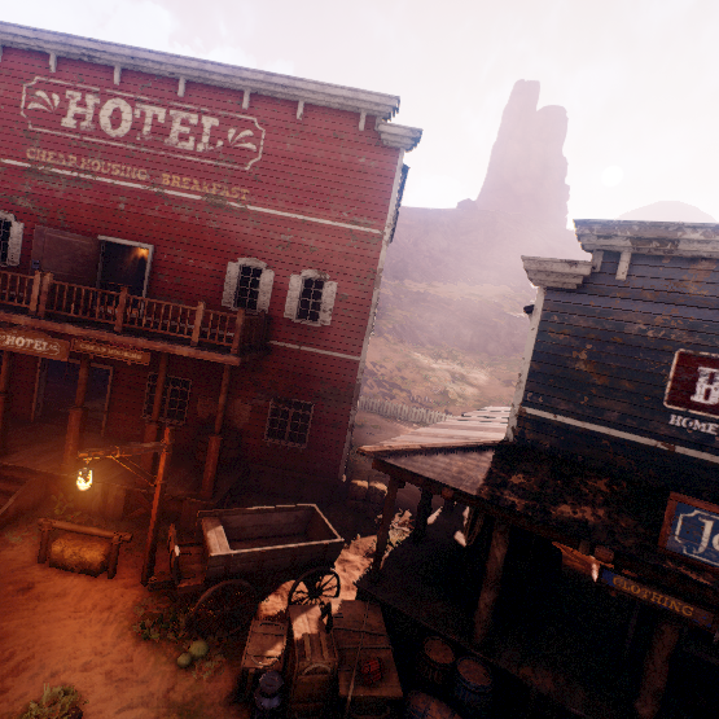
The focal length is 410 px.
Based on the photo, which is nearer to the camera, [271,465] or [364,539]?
[364,539]

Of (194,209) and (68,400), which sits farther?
(68,400)

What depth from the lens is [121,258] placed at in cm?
1608

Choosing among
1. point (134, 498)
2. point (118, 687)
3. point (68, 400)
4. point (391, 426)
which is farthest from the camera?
point (391, 426)

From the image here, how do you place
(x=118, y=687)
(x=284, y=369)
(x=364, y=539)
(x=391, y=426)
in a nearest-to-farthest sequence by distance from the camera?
(x=118, y=687), (x=364, y=539), (x=284, y=369), (x=391, y=426)

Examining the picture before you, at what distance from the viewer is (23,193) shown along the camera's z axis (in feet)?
42.9

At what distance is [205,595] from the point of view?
7.52 m

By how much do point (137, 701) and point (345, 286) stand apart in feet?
33.9

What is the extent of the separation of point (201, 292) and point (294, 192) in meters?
4.29

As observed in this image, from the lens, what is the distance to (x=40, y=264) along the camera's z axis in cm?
1225

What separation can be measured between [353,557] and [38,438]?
9957 millimetres

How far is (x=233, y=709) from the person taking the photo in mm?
6574

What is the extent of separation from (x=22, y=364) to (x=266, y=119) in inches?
434

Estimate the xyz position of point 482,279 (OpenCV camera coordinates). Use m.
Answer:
(19.46, -12.74, 64.84)

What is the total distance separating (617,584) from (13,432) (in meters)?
15.7

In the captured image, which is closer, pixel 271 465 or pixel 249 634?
pixel 249 634

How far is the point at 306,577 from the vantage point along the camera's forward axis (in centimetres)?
844

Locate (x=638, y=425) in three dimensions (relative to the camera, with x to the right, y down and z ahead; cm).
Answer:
(518, 122, 765)

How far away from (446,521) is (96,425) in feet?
39.5

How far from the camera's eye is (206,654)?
24.2ft

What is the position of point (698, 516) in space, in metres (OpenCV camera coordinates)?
(4.64, 2.14, 5.63)

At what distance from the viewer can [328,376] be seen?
43.6ft

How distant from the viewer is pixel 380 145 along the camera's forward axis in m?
12.6
